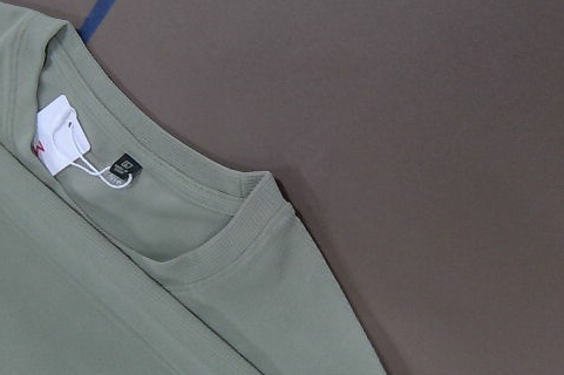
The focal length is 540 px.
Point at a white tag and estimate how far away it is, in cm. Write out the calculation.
Location: (53, 147)
Edge pixels: (40, 111), (75, 158)
Size in pixels = √((75 - 40)² + (158 - 111)²) = 59 px
True size ≈ 3.8 cm
Depth = focal length × true size / size in pixels = 540 × 3.8 / 59 = 34.8 cm
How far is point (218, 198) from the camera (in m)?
0.309
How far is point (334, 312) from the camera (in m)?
0.292
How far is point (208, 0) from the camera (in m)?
0.302
